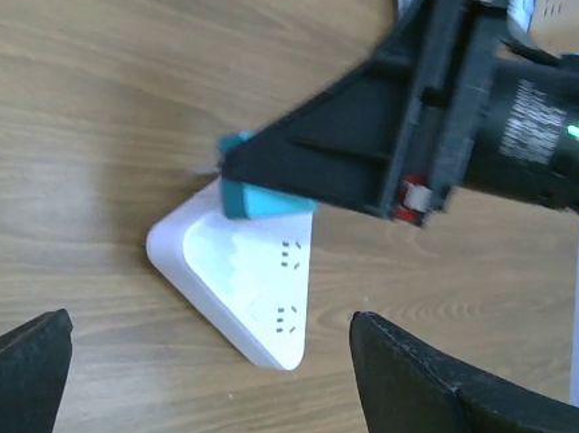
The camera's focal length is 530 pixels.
The side of the gripper that the white power strip at column 244, row 270 is on is the right.
In the pointing direction, the distance still to close between the jaws and the white power strip at column 244, row 270 is 0.105 metres.
